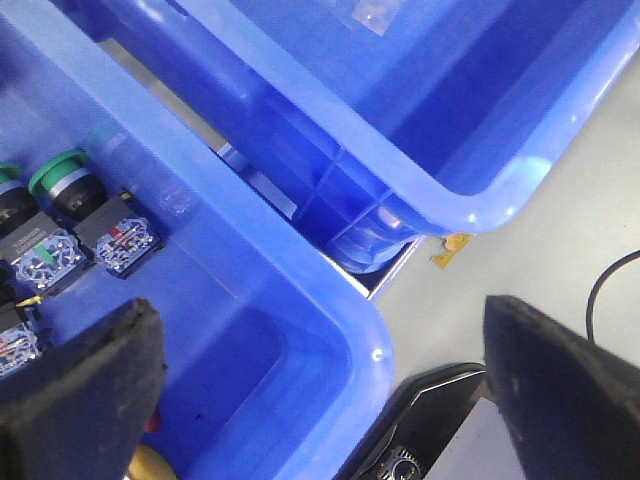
Between the spot at <592, 276> and the spot at <252, 367>, the one closer to the camera is the spot at <252, 367>.
The nearer to the camera, of the spot at <606, 22> and the spot at <481, 459>, is the spot at <606, 22>.
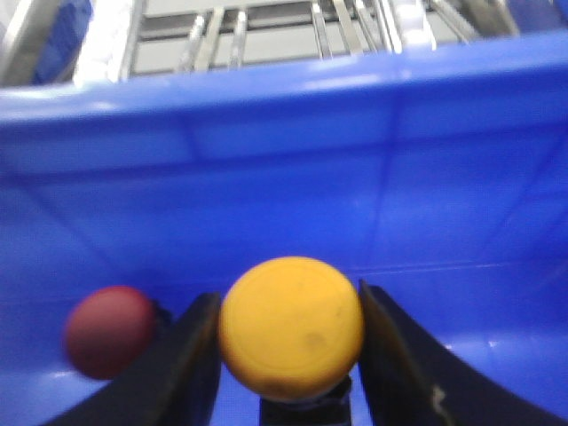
Between the spot at <295, 362> and the spot at <386, 160>, the one closer to the camera is the spot at <295, 362>.
The nearer to the camera, of the spot at <106, 192> and the spot at <358, 101>, is the spot at <358, 101>.
